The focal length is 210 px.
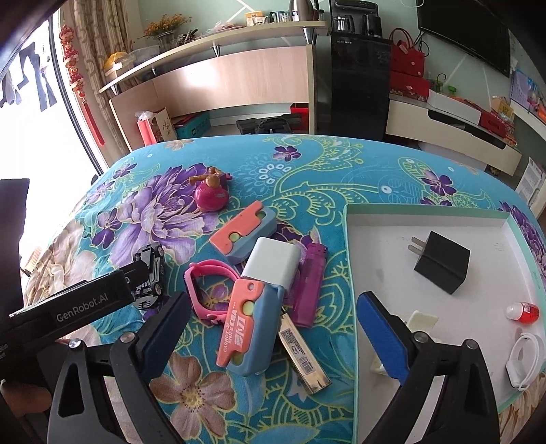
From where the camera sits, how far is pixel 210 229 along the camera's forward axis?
0.234 metres

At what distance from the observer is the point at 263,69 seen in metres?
1.009

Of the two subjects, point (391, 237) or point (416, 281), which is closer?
point (416, 281)

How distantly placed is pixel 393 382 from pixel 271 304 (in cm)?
11.8

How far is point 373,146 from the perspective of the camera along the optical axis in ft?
1.010

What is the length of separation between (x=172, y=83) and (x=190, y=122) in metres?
0.375

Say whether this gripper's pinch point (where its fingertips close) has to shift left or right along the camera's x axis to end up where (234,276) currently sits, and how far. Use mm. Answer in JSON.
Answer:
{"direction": "left", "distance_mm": 34}

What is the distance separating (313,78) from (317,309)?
0.885 m

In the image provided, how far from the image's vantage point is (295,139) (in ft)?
1.099

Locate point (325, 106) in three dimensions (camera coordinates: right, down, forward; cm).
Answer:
(35.5, -85.6, 117.1)

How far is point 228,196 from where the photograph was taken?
9.95 inches

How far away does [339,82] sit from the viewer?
858 mm

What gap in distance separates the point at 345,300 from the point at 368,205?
96 millimetres

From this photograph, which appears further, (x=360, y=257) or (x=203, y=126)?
(x=203, y=126)

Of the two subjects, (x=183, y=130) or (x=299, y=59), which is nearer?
(x=299, y=59)

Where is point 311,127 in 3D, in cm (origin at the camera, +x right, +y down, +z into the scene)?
(18.3, -50.0, 87.2)

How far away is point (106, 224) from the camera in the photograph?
10.16 inches

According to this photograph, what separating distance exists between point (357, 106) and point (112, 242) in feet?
4.039

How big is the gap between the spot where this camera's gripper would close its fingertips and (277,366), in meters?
0.065

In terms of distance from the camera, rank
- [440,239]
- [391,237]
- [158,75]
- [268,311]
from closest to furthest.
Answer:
1. [268,311]
2. [440,239]
3. [391,237]
4. [158,75]

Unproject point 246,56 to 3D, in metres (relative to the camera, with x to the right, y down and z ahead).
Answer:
(-0.158, -1.114, 0.950)

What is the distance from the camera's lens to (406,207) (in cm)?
18.8

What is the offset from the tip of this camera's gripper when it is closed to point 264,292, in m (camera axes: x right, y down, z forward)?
(-0.006, 0.002, 0.007)

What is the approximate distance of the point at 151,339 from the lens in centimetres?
6.4

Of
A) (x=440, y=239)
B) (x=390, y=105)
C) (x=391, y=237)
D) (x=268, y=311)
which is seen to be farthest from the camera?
(x=390, y=105)

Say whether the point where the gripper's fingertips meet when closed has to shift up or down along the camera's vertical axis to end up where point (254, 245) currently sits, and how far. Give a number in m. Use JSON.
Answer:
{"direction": "up", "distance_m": 0.027}

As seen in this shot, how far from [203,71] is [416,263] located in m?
1.576
